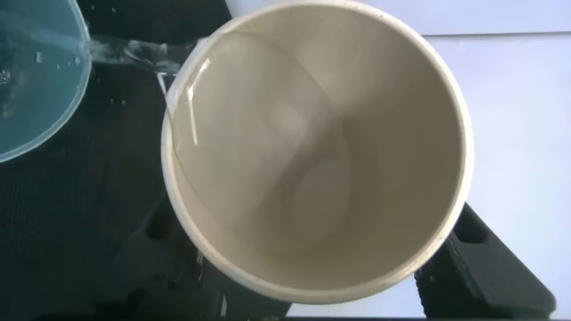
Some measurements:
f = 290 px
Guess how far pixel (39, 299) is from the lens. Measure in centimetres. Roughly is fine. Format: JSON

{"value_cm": 19}

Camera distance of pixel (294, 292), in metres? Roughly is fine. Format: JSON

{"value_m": 0.06}

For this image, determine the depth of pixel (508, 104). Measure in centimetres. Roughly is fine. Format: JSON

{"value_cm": 23}

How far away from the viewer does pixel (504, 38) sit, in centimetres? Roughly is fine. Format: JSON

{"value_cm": 20}

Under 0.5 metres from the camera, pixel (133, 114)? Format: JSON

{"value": true}

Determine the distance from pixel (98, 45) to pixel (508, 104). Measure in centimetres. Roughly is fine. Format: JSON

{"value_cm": 30}

